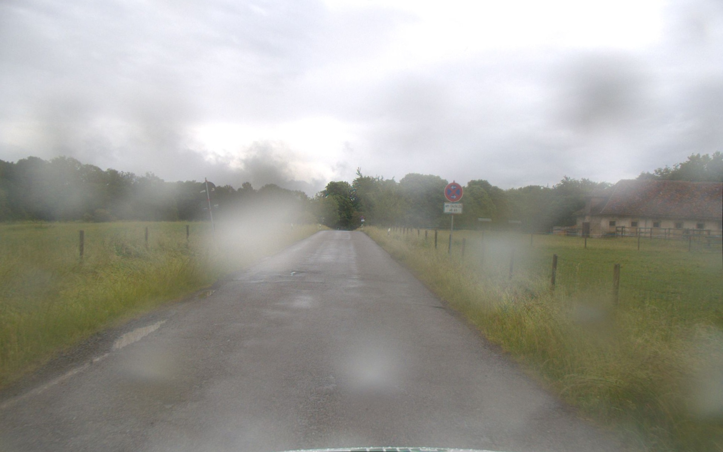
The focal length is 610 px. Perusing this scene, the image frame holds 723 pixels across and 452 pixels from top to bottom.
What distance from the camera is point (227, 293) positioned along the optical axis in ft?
41.7

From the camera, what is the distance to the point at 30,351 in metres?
6.44

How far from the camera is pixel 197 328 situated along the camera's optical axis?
877 centimetres

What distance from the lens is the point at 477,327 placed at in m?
9.59

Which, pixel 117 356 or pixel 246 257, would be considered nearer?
pixel 117 356

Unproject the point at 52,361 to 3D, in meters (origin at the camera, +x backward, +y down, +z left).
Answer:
(-6.45, 1.40, 3.34)

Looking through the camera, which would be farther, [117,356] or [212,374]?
[117,356]

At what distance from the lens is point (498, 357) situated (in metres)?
7.39

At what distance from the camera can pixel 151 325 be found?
923cm

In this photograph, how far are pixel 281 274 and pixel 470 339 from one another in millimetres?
8621

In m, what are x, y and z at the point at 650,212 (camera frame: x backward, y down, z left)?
(-78.45, -1.21, -36.58)

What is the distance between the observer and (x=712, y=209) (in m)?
79.3

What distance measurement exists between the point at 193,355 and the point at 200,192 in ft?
48.7

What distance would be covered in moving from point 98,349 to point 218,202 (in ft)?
46.2

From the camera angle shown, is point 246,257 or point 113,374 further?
point 246,257

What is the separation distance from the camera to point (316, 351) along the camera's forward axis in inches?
285

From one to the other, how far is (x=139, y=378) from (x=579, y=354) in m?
4.62

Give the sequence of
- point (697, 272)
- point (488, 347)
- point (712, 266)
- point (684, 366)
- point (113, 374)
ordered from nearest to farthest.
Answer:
point (684, 366) < point (113, 374) < point (488, 347) < point (697, 272) < point (712, 266)

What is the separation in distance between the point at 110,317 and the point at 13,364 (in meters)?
2.76

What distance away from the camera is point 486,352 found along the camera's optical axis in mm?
7602

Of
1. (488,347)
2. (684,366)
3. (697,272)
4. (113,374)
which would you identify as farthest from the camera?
(697,272)

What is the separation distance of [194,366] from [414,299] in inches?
260

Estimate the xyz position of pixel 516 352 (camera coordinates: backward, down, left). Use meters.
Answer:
(-7.75, 1.58, -1.90)
